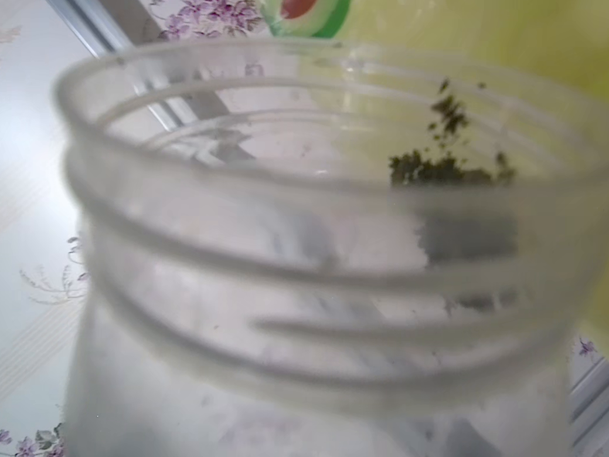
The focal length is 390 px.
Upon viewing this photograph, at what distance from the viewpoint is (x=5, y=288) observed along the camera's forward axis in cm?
38.0

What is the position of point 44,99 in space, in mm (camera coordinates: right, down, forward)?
(-234, -109, 349)

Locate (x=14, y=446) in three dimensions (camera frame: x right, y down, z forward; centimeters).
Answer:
(-29.6, 20.7, 41.4)

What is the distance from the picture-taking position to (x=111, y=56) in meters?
0.343

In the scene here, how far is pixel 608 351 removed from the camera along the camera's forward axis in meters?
0.128

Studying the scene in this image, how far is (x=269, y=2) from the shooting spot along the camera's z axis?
0.179 m

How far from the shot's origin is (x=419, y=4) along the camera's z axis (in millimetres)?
174

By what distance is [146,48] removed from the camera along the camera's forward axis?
348 millimetres

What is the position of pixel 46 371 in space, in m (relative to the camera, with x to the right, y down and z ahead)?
(-0.260, 0.133, 0.405)

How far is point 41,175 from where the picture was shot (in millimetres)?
364

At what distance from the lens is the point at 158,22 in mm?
357

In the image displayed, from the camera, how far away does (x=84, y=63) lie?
348 millimetres
